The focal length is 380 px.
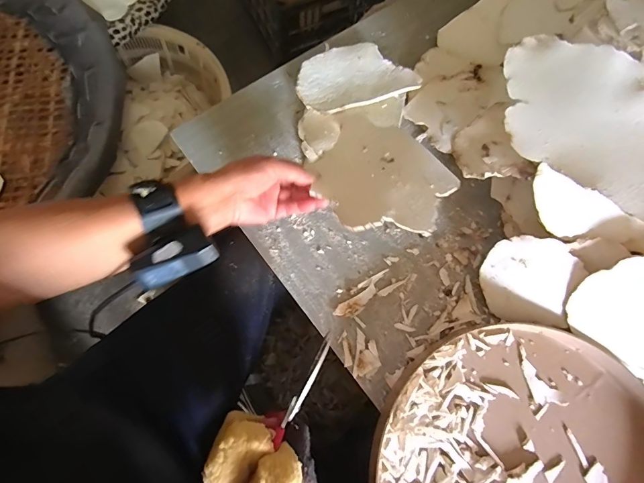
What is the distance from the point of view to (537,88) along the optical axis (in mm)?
361

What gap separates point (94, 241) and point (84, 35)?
73.1cm

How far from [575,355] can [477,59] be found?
0.401m

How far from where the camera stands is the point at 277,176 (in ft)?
1.283

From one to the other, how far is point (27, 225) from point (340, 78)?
1.299 ft

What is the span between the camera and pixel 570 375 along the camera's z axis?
1.360 ft

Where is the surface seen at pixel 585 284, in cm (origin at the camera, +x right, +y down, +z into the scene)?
(27.0, 4.4, 38.8)

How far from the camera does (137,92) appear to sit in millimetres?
964

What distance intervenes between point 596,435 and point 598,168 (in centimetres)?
28.0

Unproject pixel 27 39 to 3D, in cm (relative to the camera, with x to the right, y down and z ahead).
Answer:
(-62.9, -43.1, 80.9)

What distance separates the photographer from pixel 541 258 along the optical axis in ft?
1.321

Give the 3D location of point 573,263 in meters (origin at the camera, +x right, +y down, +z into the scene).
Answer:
(0.260, 0.023, 0.392)

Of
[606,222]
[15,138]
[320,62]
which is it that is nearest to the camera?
[606,222]

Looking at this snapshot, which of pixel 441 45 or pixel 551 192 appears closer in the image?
pixel 551 192

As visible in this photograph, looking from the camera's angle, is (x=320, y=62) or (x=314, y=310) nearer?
(x=314, y=310)

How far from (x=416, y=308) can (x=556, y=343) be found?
6.17 inches

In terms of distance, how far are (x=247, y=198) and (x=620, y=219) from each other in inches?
14.77

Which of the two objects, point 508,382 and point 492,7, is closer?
point 508,382

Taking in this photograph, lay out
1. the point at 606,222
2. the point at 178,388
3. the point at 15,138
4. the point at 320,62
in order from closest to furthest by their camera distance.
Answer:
the point at 606,222 < the point at 178,388 < the point at 320,62 < the point at 15,138

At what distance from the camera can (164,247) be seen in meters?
0.324

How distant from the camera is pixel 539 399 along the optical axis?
40.5cm

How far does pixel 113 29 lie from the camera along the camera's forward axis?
860 mm

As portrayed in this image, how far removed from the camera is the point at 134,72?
3.255 feet
